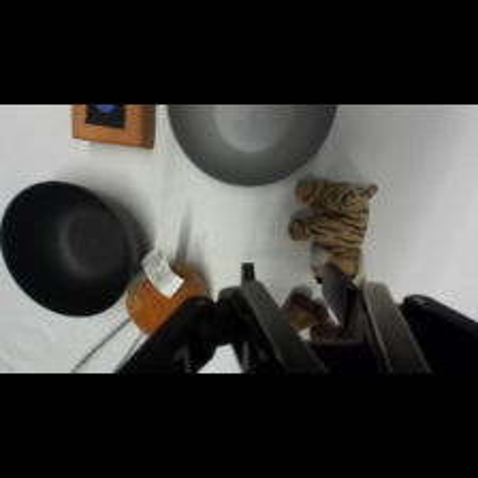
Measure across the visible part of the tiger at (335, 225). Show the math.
Physical size ~ 7.6 cm
Opposite edges: (301, 217), (365, 233)
Apparent size = sqrt((365 - 301)**2 + (233 - 217)**2) = 66 px
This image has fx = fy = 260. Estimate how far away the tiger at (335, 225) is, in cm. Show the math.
Distance from the camera = focal length * physical size / apparent size = 260 * 7.6 / 66 = 29.9 cm
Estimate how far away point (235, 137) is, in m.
0.326
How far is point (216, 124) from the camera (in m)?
0.323
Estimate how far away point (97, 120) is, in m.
0.307
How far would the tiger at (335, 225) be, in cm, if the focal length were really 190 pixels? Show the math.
Distance from the camera = focal length * physical size / apparent size = 190 * 7.6 / 66 = 21.9 cm
